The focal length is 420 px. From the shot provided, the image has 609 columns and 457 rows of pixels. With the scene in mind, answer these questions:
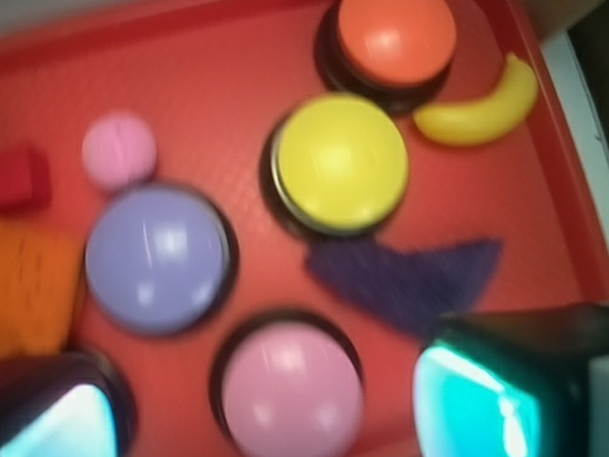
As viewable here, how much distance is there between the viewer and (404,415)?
245 mm

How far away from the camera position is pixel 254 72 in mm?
263

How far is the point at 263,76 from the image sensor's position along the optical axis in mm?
263

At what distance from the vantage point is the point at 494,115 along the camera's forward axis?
0.851 ft

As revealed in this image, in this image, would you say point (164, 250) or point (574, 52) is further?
point (574, 52)

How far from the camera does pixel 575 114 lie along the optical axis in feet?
0.972

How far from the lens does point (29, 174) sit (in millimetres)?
215

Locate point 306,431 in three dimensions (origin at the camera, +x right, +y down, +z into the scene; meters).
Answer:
(0.001, 0.099, 0.201)

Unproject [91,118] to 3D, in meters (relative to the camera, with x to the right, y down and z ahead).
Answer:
(-0.130, -0.068, 0.243)

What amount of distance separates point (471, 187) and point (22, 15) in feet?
0.989

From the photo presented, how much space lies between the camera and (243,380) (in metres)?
0.201

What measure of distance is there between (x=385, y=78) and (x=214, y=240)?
0.133 metres

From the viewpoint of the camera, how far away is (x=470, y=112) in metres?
0.258

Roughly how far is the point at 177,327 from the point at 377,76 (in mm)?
177

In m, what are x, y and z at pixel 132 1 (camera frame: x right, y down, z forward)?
(-0.107, -0.143, 0.248)

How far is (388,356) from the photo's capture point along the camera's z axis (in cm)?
24.8

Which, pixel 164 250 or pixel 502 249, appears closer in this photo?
pixel 164 250

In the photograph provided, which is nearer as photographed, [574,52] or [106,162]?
[106,162]

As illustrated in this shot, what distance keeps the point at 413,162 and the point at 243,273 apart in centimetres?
12.6

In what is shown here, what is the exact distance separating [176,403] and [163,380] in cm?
1.5
